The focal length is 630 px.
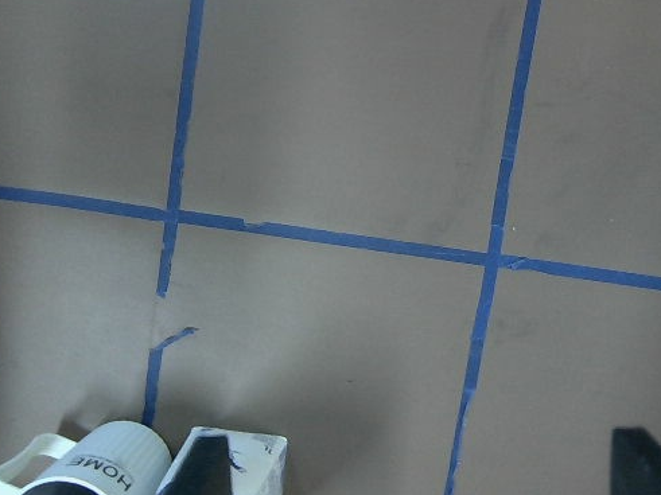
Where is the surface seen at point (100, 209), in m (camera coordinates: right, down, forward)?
(-0.173, -0.029, 0.482)

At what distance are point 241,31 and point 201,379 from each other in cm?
26.5

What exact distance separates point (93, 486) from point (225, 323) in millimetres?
138

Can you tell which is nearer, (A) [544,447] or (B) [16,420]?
(A) [544,447]

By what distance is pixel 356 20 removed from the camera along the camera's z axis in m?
0.445

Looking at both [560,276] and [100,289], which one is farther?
[100,289]

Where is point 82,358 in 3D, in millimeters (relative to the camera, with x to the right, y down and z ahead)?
(-191, 86, 502)

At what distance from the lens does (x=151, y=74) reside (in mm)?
464

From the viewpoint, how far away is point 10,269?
496 mm

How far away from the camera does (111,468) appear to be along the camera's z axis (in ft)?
1.434

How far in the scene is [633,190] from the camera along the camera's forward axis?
0.446 meters

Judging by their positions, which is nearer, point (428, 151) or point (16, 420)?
point (428, 151)

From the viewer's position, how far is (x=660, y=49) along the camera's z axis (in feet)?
1.410

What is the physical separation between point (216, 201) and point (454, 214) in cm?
17.8

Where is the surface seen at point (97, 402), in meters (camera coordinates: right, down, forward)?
(-0.181, 0.121, 0.507)

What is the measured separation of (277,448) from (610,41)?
38.8cm

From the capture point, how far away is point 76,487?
48.3cm

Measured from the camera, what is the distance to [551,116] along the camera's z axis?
1.454ft

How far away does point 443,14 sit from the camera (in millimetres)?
439

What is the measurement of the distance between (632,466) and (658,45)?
15.46 inches

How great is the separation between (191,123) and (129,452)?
0.794ft
